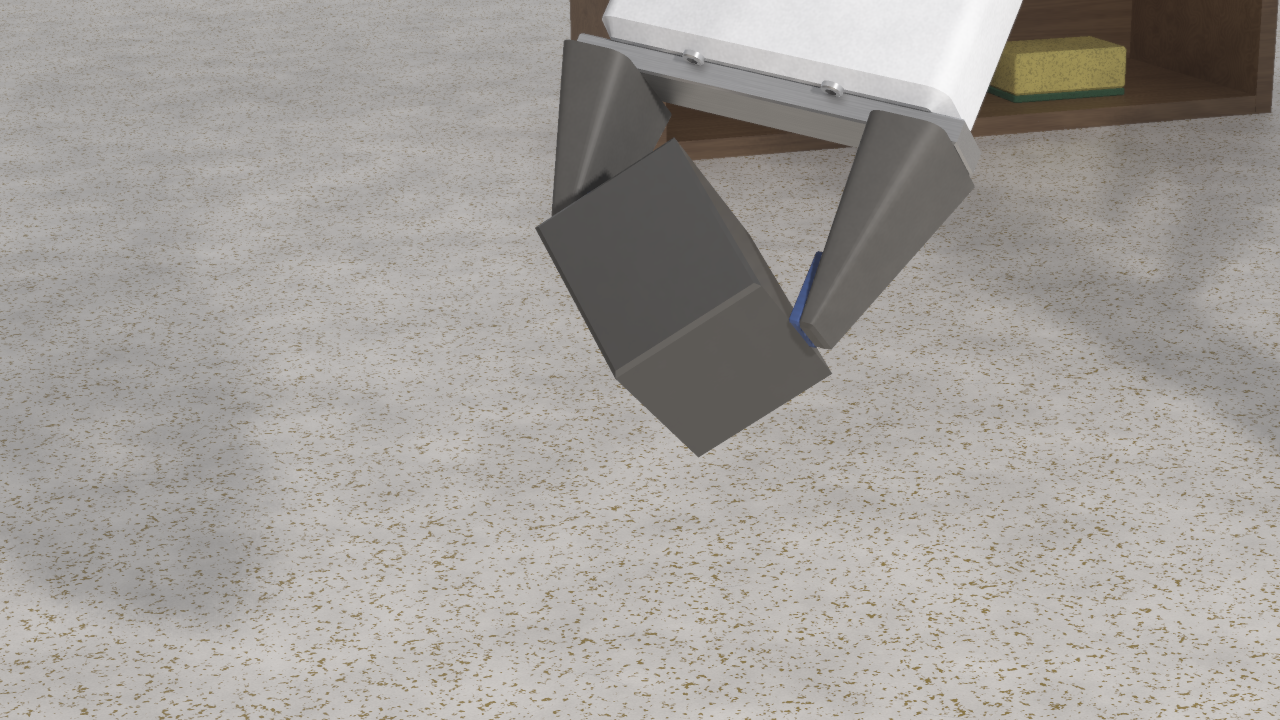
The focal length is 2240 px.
**Question:** What is the direct line distance between pixel (x=139, y=99) and the block near (x=681, y=300) in cm?
**Answer:** Somewhere around 160 cm.

**Question:** What is the direct line distance between pixel (x=769, y=377) and pixel (x=44, y=157) in cm?
**Answer:** Somewhere around 136 cm.

**Question:** What is the direct line distance between pixel (x=968, y=629) and pixel (x=959, y=181) in cm?
**Answer:** Somewhere around 40 cm.

**Question:** What is the direct line distance between pixel (x=356, y=10) and pixel (x=578, y=586) in cm?
**Answer:** Somewhere around 169 cm.

**Question:** Is it pixel (x=356, y=10) or pixel (x=968, y=629) that's closer to the camera?
**Answer:** Pixel (x=968, y=629) is closer.

